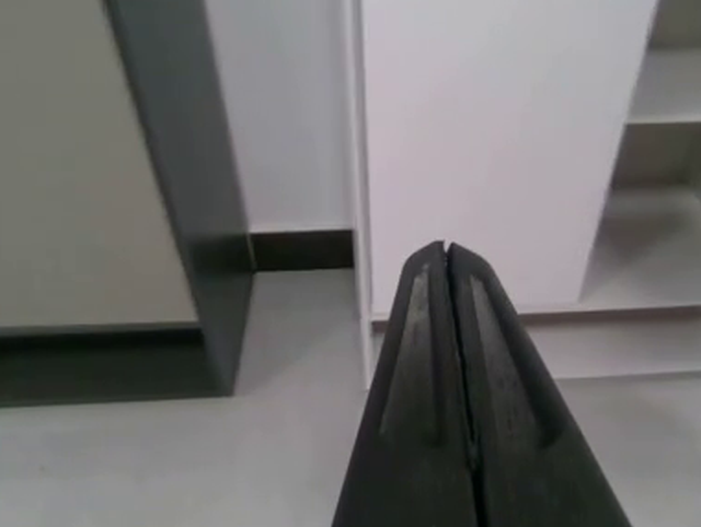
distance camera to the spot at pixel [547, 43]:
506 millimetres
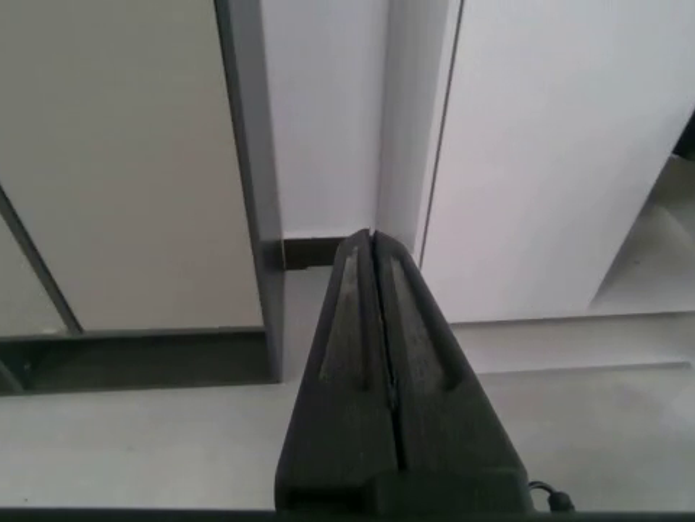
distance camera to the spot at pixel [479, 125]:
459 millimetres
